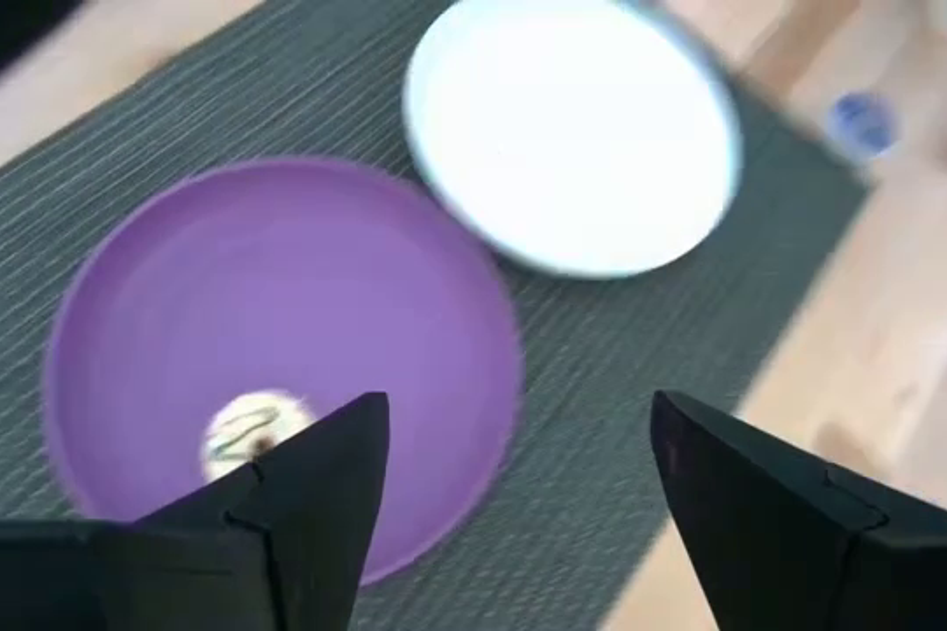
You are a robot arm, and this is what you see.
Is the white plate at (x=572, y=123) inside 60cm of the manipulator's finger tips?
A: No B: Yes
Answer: B
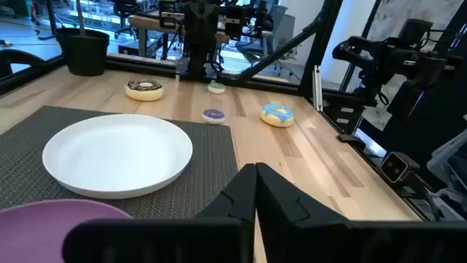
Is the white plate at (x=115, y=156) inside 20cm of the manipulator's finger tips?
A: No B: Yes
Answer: A
